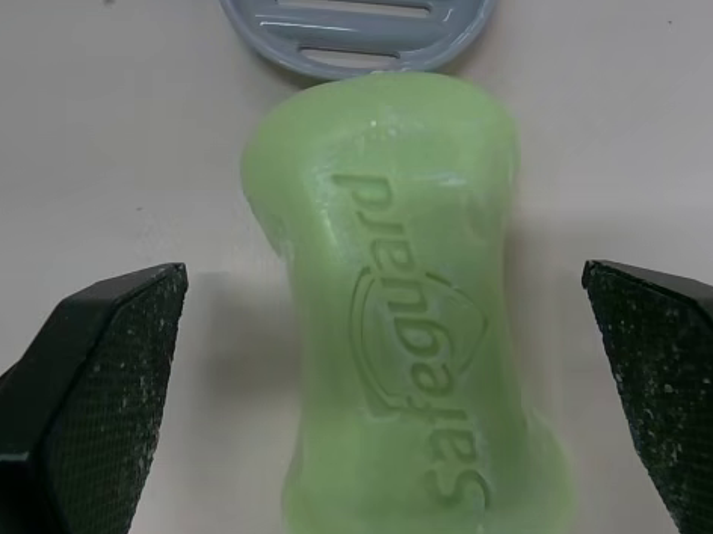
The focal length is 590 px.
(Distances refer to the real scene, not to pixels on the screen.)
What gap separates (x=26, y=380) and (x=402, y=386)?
5.4 centimetres

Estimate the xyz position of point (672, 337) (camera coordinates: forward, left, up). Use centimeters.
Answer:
(7.9, -4.1, -0.9)

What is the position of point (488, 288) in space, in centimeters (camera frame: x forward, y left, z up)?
(10.0, -2.2, -0.3)

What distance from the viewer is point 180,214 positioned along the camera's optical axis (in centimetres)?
12.7

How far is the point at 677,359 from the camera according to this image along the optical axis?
0.078 m

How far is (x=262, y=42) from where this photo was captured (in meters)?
0.127

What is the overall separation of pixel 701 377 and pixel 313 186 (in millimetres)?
61

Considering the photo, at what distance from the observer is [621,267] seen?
0.309ft

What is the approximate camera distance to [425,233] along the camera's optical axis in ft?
0.321

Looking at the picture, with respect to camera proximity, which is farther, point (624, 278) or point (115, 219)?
point (115, 219)

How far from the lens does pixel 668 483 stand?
8.2 cm

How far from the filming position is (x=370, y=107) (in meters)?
0.103

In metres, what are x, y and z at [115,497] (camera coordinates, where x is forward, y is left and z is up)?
(0.072, 0.029, -0.028)

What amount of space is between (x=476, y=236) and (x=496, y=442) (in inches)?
1.30

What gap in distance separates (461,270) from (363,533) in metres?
0.044

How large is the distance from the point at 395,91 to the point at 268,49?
3.7 cm

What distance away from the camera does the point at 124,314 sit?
0.243 feet

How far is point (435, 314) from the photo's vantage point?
0.096 meters

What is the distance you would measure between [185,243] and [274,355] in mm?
31
